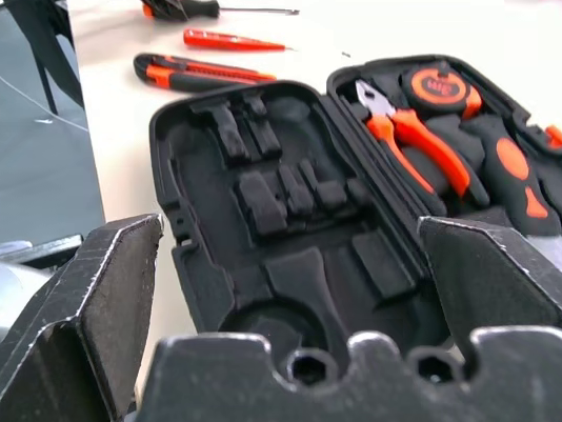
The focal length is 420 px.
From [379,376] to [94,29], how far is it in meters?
0.520

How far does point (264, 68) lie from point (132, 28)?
0.171 metres

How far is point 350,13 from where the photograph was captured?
50.0 centimetres

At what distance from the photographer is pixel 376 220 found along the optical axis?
27.6 cm

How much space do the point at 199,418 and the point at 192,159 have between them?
292 millimetres

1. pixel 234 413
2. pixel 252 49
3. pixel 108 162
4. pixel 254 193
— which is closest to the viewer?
pixel 234 413

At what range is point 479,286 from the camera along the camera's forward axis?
7.8 centimetres

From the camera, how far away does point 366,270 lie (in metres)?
0.256

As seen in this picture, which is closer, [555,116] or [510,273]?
[510,273]

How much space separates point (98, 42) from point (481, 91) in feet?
1.266

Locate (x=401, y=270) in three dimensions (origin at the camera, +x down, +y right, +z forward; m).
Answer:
(0.036, 0.072, 0.253)

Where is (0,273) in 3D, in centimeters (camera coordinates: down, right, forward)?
(5.4, -24.4, 35.1)

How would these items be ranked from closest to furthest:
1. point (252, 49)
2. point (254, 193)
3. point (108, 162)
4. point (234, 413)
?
point (234, 413) → point (254, 193) → point (108, 162) → point (252, 49)

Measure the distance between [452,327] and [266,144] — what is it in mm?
250

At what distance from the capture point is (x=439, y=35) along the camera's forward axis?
0.469m

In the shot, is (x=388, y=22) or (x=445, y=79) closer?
(x=445, y=79)

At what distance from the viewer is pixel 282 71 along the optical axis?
416 millimetres

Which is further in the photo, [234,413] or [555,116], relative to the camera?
[555,116]

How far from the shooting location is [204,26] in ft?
1.540

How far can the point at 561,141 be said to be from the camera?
31.6 centimetres

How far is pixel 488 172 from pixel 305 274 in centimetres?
15.5

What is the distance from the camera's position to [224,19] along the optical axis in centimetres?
48.2

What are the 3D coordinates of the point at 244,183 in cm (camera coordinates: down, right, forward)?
(-1.9, -2.5, 28.7)
